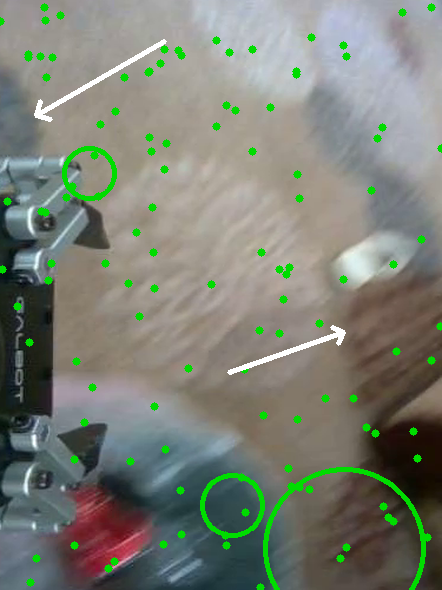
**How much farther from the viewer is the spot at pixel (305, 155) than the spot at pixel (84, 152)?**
About 12.2 inches

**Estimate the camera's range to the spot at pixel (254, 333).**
About 27.9 inches

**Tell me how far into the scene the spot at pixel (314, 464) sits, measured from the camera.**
About 27.8 inches

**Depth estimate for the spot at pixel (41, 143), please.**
About 22.8 inches

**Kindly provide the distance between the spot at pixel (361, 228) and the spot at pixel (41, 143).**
About 24.5 inches

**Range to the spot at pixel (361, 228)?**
About 38.8 inches

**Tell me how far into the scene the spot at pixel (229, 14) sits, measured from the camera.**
About 35.1 inches

